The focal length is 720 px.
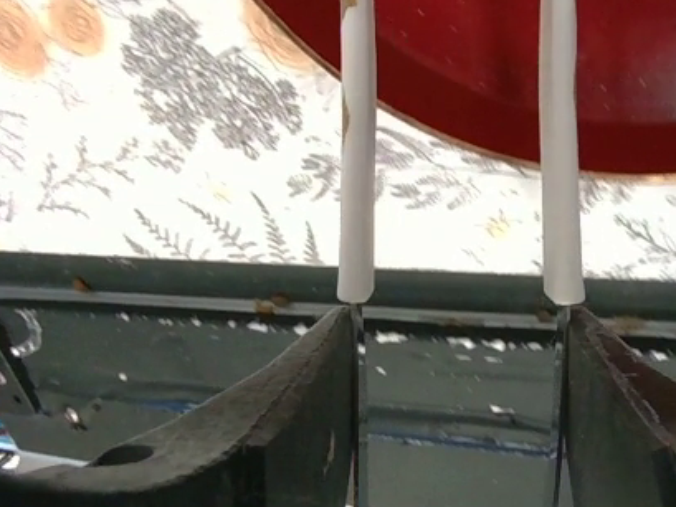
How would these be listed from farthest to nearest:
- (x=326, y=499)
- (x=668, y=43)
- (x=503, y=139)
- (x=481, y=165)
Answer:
(x=481, y=165), (x=503, y=139), (x=668, y=43), (x=326, y=499)

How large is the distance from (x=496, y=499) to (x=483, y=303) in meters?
0.112

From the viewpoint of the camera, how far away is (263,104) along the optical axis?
0.974 ft

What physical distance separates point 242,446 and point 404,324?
0.251 metres

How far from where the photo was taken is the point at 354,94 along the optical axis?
13.5cm

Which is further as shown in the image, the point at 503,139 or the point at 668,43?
the point at 503,139

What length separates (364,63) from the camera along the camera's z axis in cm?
13.5

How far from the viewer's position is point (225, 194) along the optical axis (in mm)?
332

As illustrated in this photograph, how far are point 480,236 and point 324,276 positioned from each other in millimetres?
86

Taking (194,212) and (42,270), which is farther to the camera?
(42,270)

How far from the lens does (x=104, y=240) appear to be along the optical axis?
15.26 inches

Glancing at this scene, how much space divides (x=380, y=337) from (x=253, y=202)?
0.274 ft

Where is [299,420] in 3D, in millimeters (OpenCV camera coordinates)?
(-4, 22, 96)

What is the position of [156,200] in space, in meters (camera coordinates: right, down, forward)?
(-0.083, -0.025, 0.355)

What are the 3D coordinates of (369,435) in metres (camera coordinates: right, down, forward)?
(0.017, 0.092, 0.366)

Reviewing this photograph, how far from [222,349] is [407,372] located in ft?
0.349

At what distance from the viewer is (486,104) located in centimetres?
24.0

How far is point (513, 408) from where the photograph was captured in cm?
31.6

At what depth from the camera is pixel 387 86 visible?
242mm

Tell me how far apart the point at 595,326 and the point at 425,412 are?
9.06 inches

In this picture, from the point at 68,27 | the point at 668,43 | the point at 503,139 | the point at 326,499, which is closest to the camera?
the point at 326,499

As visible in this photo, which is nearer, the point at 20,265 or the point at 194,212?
the point at 194,212

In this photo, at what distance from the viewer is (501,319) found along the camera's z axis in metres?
0.301
